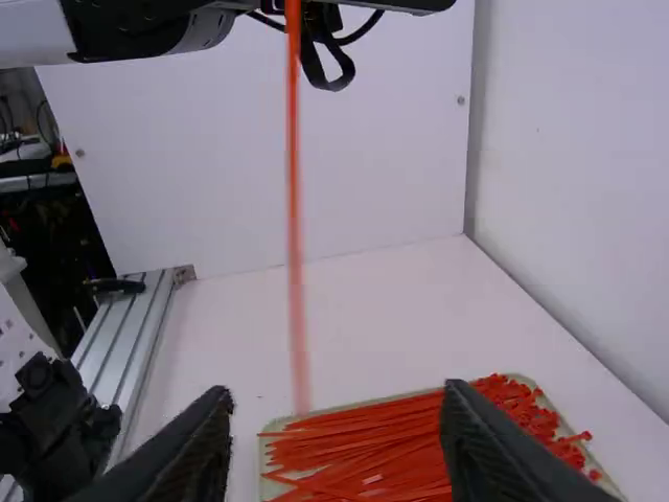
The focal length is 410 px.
From where this photo was taken, how far away is the spot at pixel 56,173, in millimeters? -> Around 1477 millimeters
From where this photo was taken, how far away is the spot at pixel 506,484, in millimeters? -> Around 62 millimeters
From where this photo was taken, how far away is the spot at pixel 536,192, in millimeters? -> Around 710 millimeters
From where this photo was taken, how far away is the spot at pixel 38,184, in millimeters? -> Around 1483 millimeters
From where this photo was taken, how far away is the spot at pixel 653,185, in millimeters? -> Around 486 millimeters
